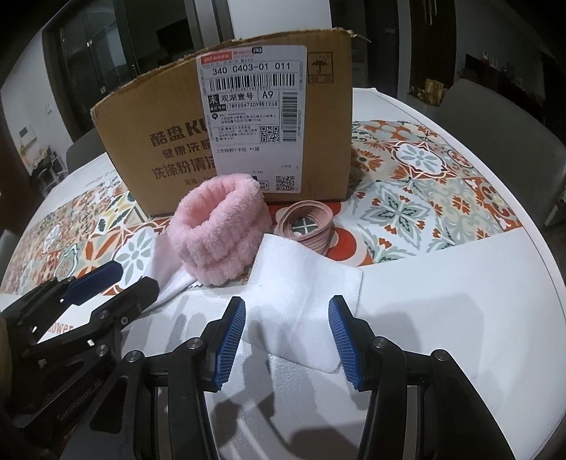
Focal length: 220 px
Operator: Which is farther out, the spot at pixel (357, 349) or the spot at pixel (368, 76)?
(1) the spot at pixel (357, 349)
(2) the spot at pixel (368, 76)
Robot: (2) the spot at pixel (368, 76)
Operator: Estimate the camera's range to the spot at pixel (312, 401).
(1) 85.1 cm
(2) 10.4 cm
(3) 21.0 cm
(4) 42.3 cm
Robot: (2) 10.4 cm
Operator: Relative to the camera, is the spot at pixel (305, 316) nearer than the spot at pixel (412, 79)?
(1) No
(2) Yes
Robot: (2) Yes
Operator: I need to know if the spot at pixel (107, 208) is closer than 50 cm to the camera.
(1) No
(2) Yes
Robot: (2) Yes
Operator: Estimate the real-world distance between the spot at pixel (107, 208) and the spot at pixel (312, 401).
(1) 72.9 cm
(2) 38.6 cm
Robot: (2) 38.6 cm
